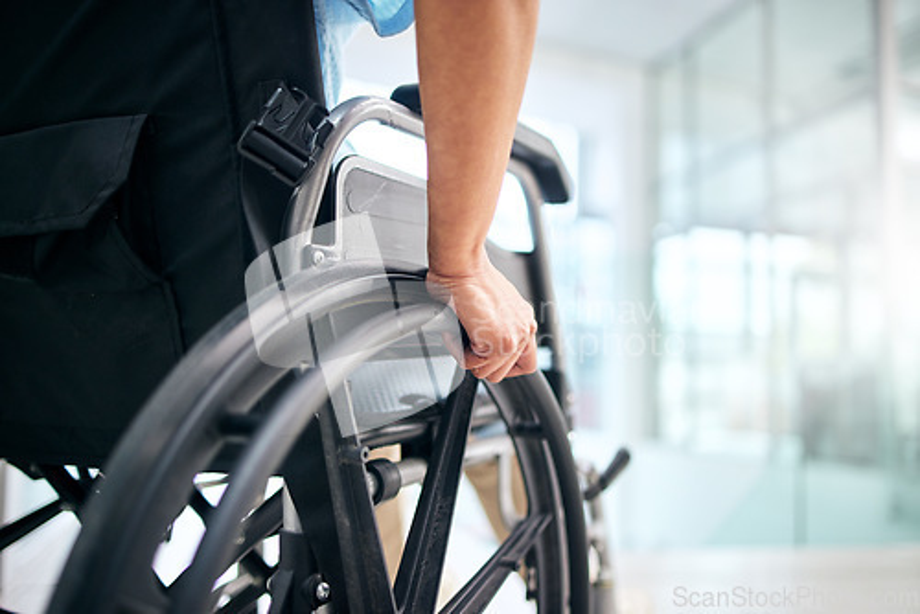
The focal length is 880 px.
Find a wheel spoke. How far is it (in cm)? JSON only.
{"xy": [247, 534], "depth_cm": 69.2}
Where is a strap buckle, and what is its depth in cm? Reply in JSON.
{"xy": [286, 135], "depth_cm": 54.0}
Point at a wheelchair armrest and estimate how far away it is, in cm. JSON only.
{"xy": [521, 151], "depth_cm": 81.2}
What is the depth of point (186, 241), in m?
0.586
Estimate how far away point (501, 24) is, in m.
0.519
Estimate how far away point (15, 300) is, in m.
0.631
